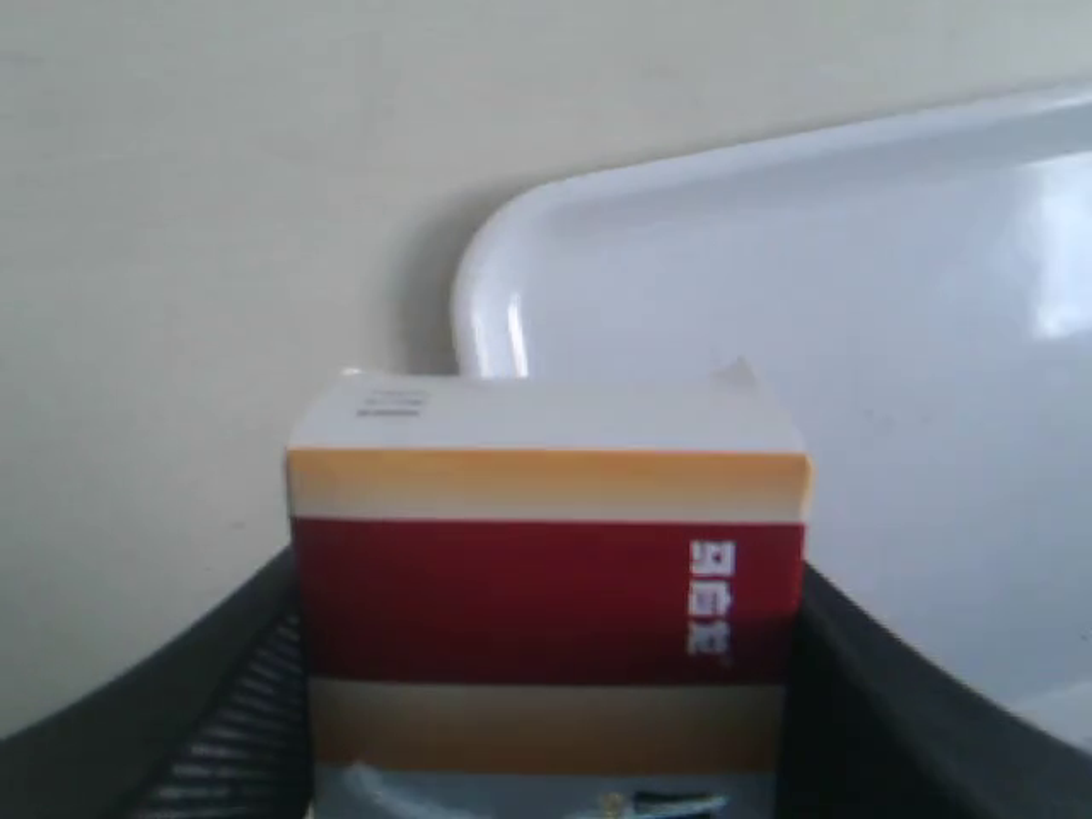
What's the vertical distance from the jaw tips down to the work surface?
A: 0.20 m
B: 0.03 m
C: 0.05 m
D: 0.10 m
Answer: D: 0.10 m
